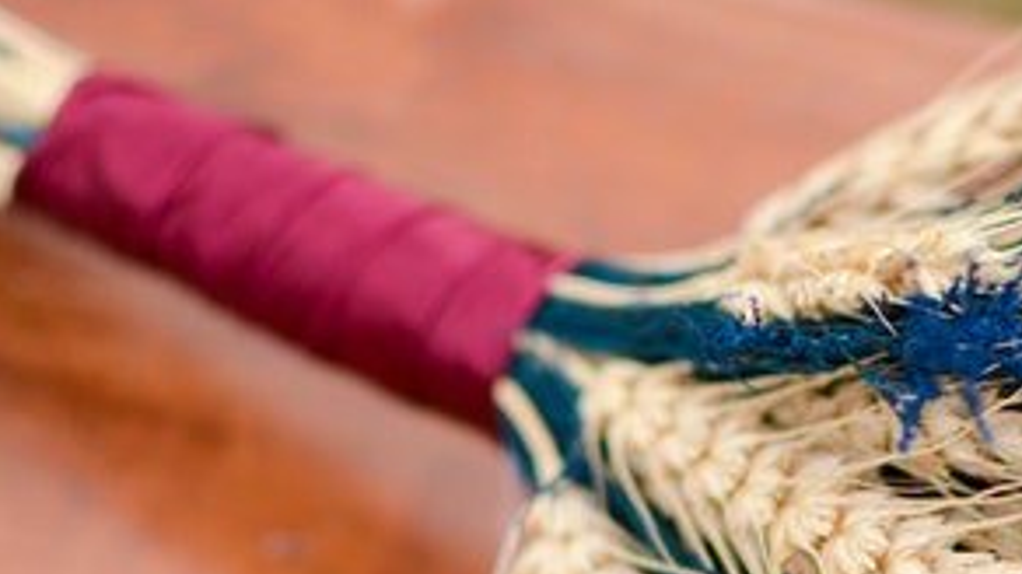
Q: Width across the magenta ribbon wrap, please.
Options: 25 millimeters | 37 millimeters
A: 25 millimeters
